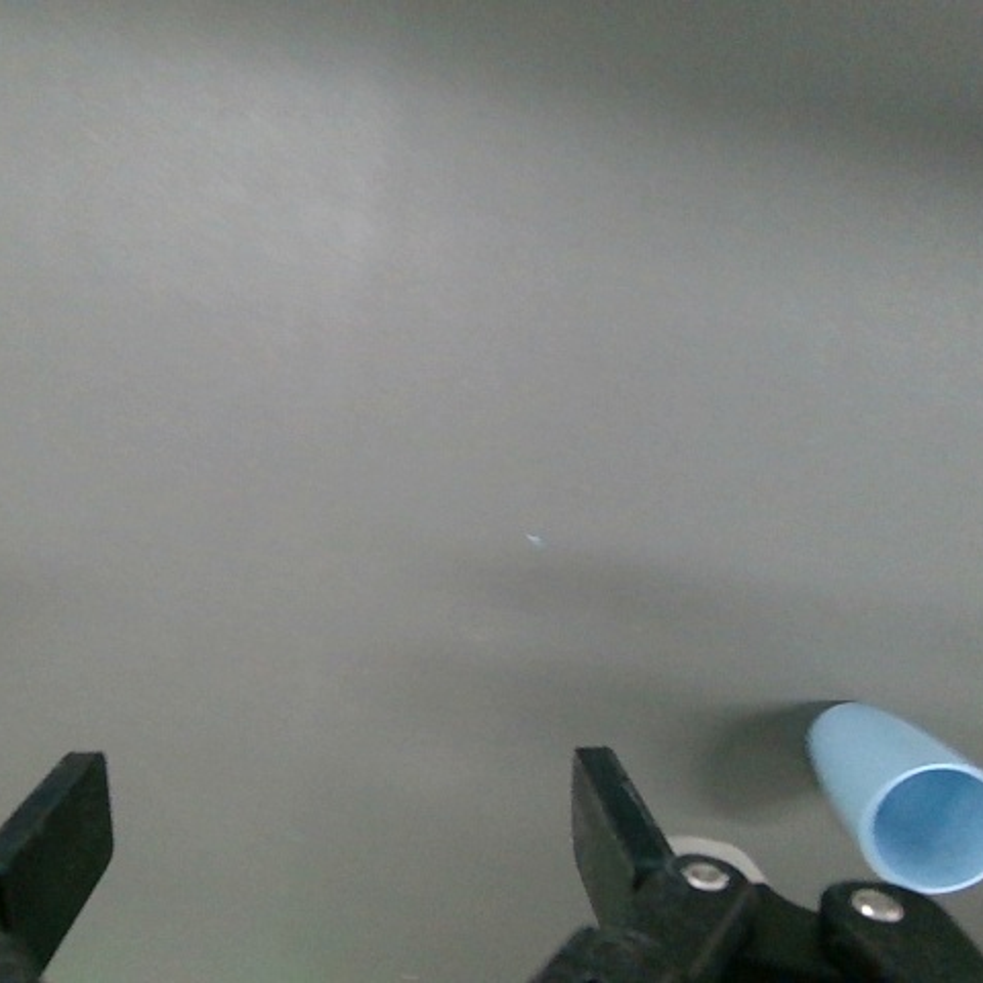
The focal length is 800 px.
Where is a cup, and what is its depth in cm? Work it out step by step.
Location: (914, 797)
Opposite edges: (864, 857), (939, 742)
Span in the image = sqrt((939 - 864)^2 + (857 - 742)^2) = 137 px
Real span ≈ 8.0 cm
Depth = focal length * real span / span in the image = 800 * 8.0 / 137 = 46.7 cm
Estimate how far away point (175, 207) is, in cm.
50.7
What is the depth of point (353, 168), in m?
0.49
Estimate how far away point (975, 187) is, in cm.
46.7
